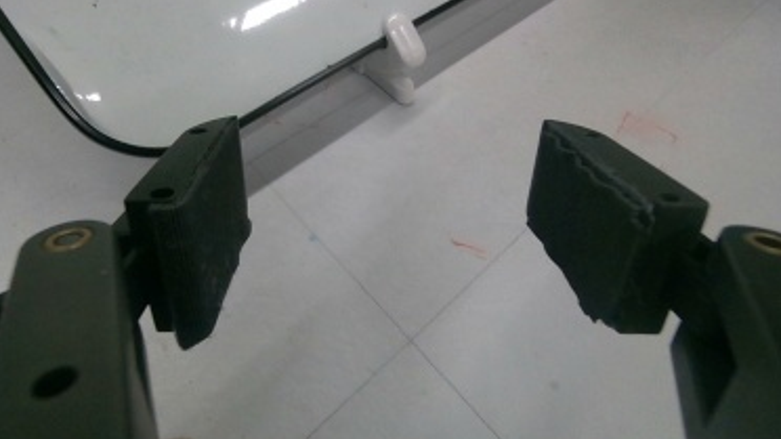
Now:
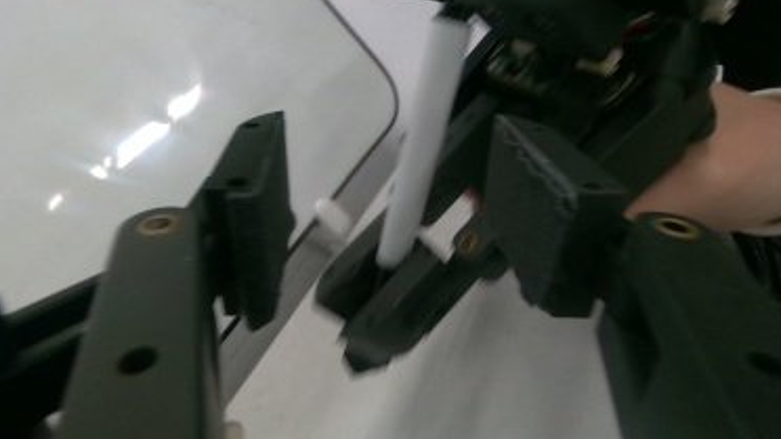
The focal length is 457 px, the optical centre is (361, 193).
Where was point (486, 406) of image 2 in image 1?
[733, 99]
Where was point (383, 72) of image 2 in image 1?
out of view
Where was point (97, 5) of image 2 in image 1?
out of view
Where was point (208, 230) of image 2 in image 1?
on the gripper
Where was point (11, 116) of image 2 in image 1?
out of view
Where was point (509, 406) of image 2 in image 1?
[755, 105]
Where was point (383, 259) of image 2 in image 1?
moved
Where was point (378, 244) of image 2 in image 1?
moved
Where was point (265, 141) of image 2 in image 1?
on the gripper
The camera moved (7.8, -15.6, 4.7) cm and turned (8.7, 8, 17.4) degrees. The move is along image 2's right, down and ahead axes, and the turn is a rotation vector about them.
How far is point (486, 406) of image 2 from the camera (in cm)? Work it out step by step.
Match in image 1: (733, 99)
Lens distortion: small
Corrected for the turn = (733, 99) rotated by (-8.7, -8, -17.4) degrees = (599, 89)
Shift in y = 89 - 406 = -317 px
Pixels from centre = 89 - 193 = -104 px
Depth = (focal length · move down - pixels from centre · move ahead) / shift = (457 · (-15.6) - (-104) · 4.7) / (-317) = (-7129.2 - (-488.8)) / (-317) = -6640.4 / (-317) = 20.9 cm
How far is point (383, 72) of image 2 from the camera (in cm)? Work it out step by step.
Match in image 1: out of view, so can't triangulate
Depth by eye ≈ 30.2 cm
